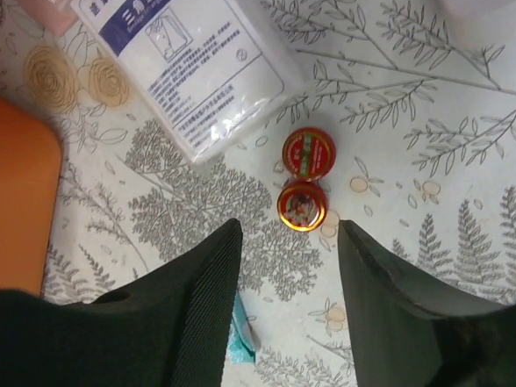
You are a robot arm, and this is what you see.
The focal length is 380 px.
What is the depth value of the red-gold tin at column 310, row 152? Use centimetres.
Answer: 18.1
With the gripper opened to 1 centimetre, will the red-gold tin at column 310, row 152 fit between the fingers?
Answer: No.
